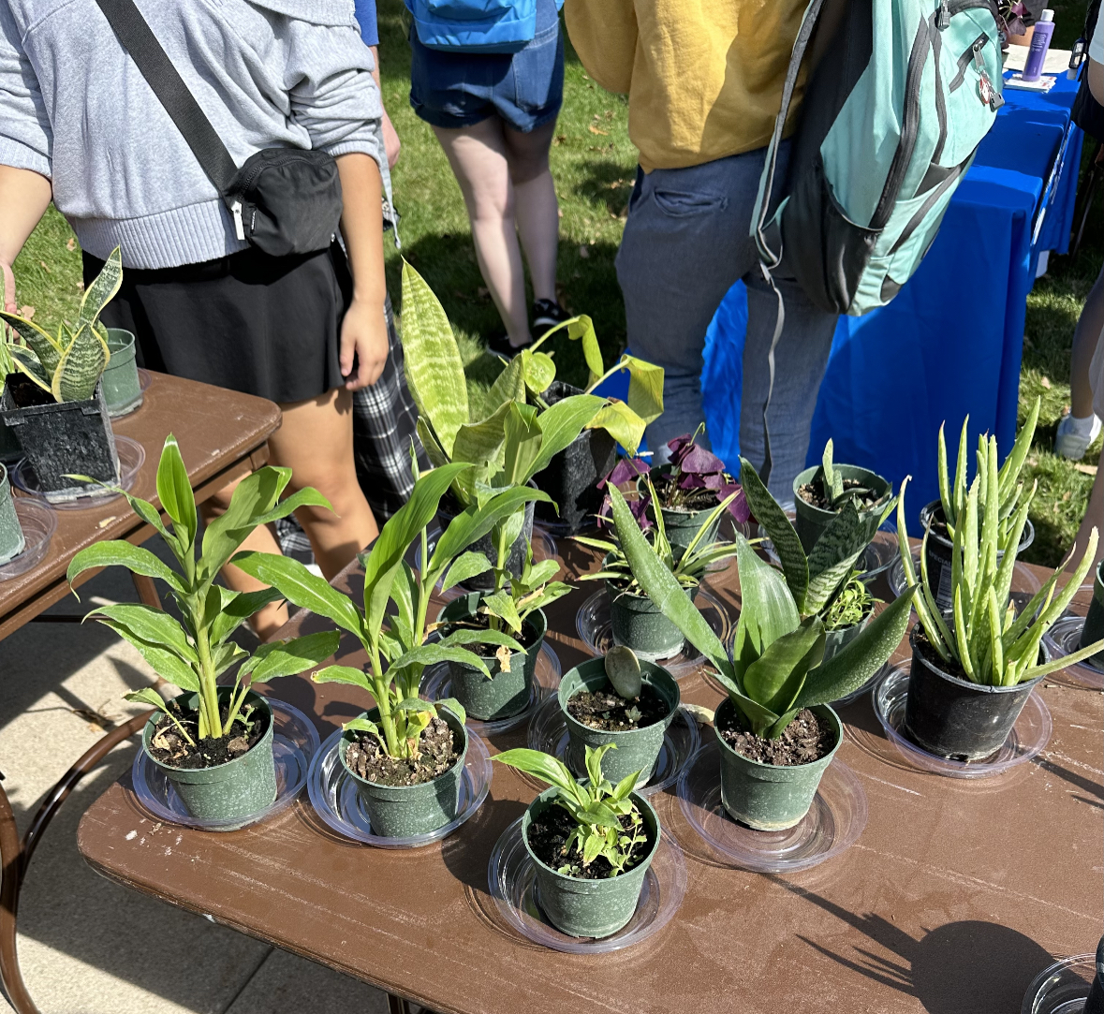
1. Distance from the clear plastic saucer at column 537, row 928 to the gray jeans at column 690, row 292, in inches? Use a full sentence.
In the real scene, the gray jeans at column 690, row 292 and the clear plastic saucer at column 537, row 928 are separated by 39.5in, point to point.
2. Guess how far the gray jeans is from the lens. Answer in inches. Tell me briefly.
The gray jeans are at a depth of 75.9in.
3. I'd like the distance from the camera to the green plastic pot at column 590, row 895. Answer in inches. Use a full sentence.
The green plastic pot at column 590, row 895 is at a depth of 43.5in.
